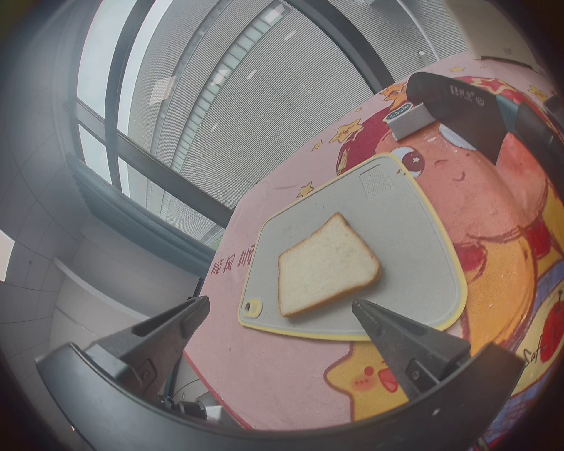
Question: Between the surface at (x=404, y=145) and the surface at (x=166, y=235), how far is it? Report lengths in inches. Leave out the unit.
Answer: 76.5

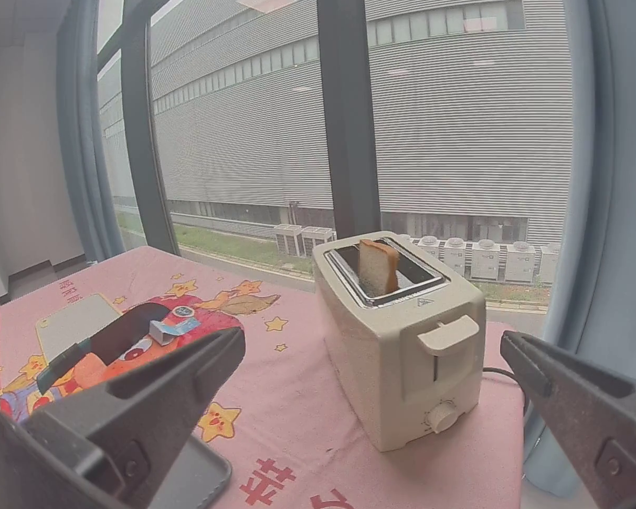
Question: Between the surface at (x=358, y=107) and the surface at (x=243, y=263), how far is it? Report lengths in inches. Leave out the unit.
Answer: 38.8

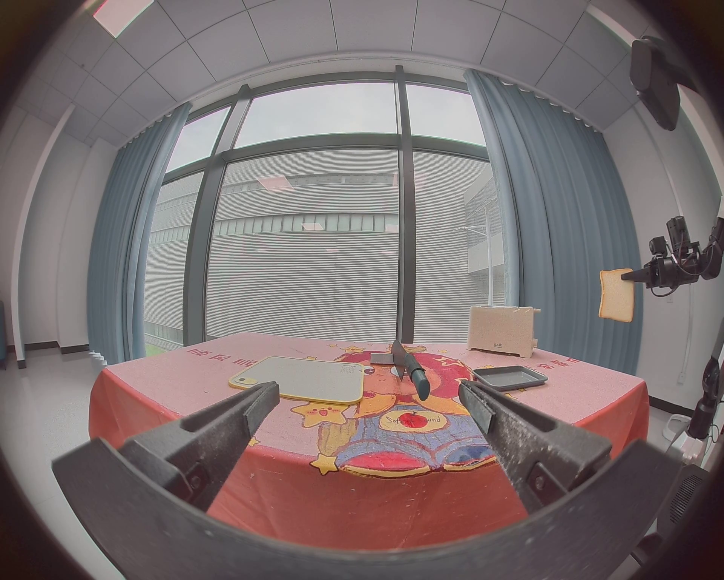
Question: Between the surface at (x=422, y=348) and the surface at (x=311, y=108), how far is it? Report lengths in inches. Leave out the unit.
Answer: 75.0

